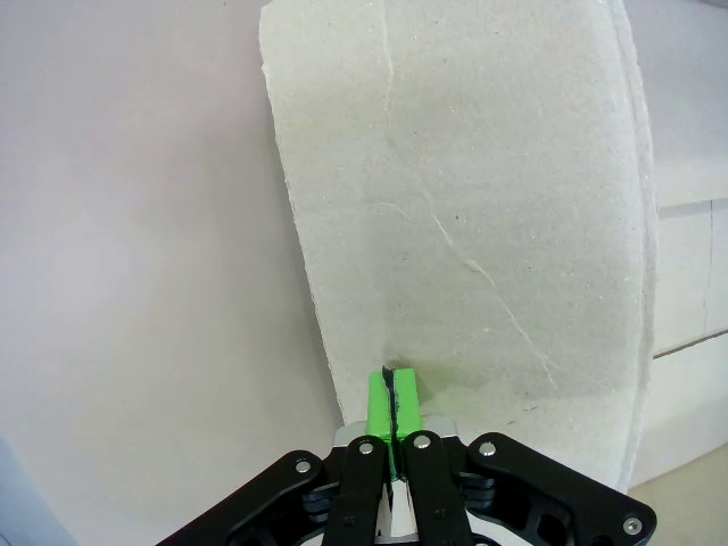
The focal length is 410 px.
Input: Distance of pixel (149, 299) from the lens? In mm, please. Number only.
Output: 219
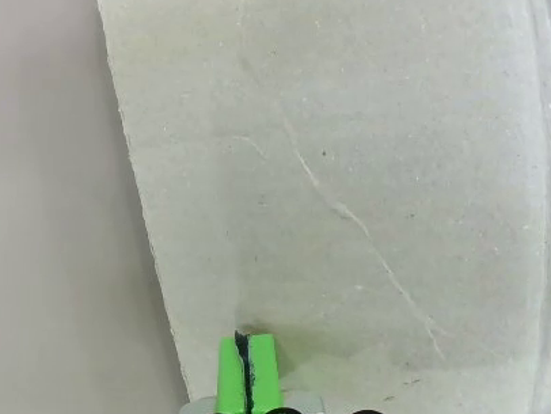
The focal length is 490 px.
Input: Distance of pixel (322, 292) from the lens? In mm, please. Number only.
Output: 146
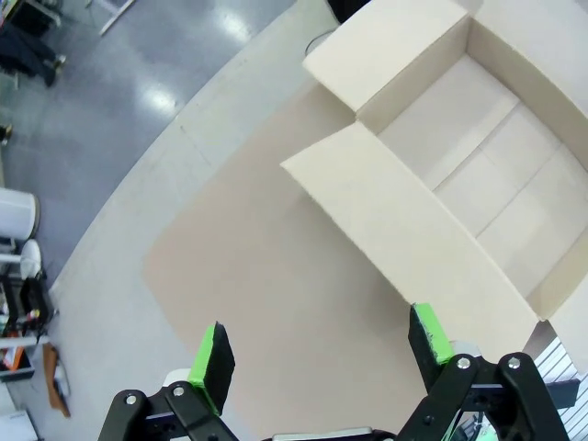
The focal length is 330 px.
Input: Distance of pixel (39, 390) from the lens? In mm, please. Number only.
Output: 2055
